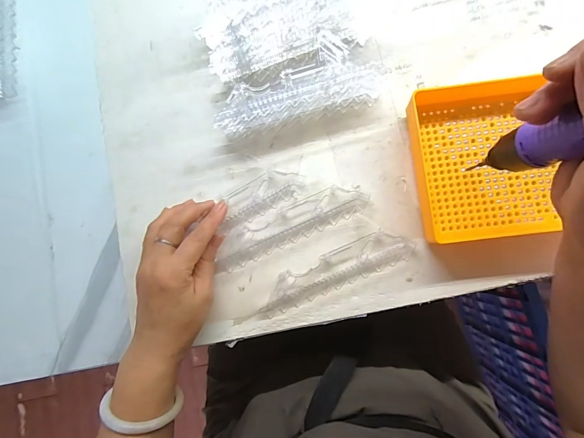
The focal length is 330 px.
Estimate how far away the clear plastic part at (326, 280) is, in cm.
33.4
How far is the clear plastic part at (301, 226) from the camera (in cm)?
34.4
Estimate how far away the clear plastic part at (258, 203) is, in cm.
35.0
